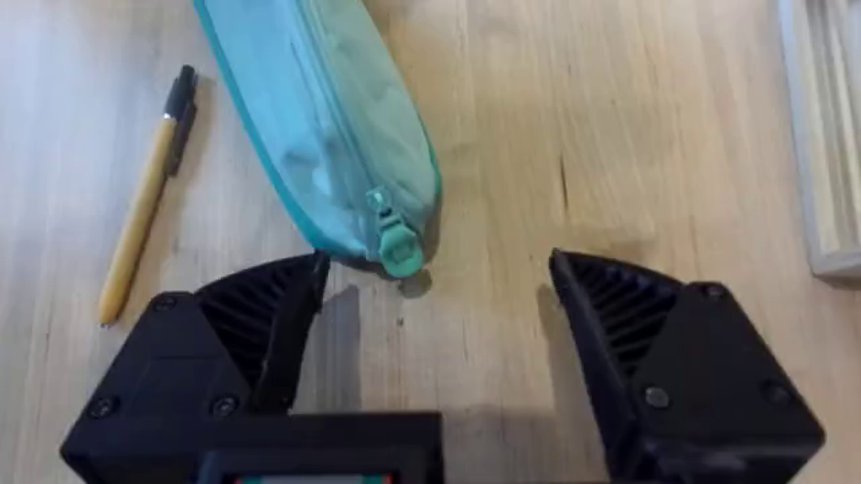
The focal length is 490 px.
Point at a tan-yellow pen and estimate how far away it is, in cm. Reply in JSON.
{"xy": [141, 202], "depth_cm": 26.4}
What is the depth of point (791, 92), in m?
0.28
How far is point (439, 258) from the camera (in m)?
0.26
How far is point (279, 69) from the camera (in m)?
0.22
